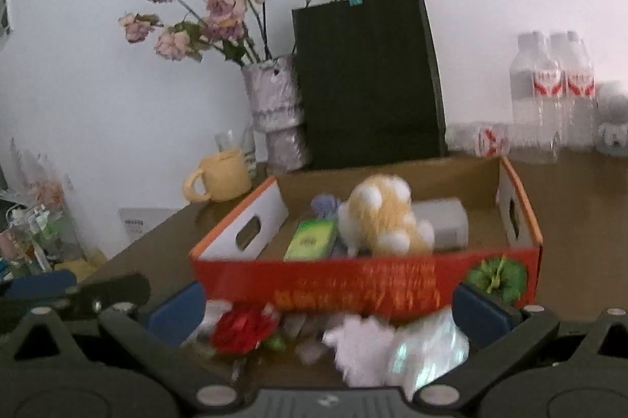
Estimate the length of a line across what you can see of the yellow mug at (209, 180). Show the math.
Actual size ≈ 13.2 cm
Edges: (183, 188), (247, 169)
Apparent size = √((247 − 183)² + (188 − 169)²) = 67 px
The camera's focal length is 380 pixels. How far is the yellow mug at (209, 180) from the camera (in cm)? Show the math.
Depth = focal length × actual size / apparent size = 380 × 13.2 / 67 = 74.9 cm
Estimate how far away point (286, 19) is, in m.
0.786
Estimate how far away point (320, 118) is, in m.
0.725
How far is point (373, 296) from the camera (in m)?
0.322
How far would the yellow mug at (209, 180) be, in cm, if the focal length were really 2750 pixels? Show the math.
Depth = focal length × actual size / apparent size = 2750 × 13.2 / 67 = 541.8 cm
